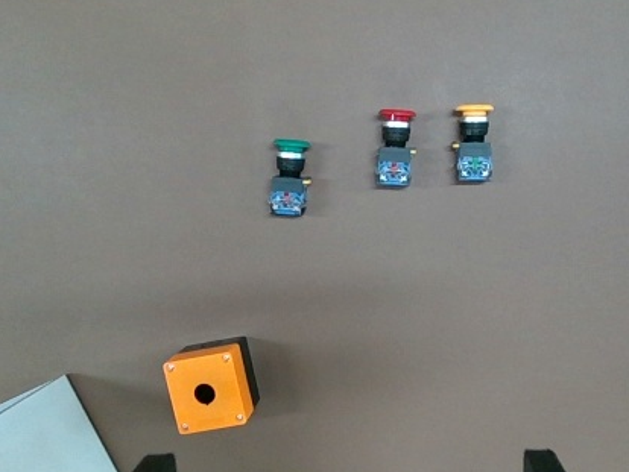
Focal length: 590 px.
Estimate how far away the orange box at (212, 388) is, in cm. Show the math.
Real size ≈ 9.0 cm
Opposite edges: (203, 343), (220, 427)
Size in pixels = sqrt((220 - 203)^2 + (427 - 343)^2) = 86 px
Distance = focal length * real size / size in pixels = 590 * 9.0 / 86 = 61.7 cm
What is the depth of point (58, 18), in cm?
61.4
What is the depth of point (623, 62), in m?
0.613
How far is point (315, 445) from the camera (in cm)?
67.4
